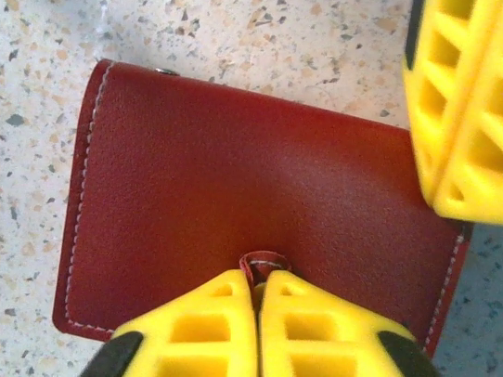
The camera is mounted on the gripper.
Input: How much reach is still needed along the approach axis to get level with the red card holder @ 197,173 (centimetres)? Digits only.
Output: 1.4
Input: Should the hand be moved left or right to match up with the red card holder @ 197,173?
Output: left
Input: Am I supposed to move up or down in my camera frame to point at the red card holder @ 197,173?
Output: up
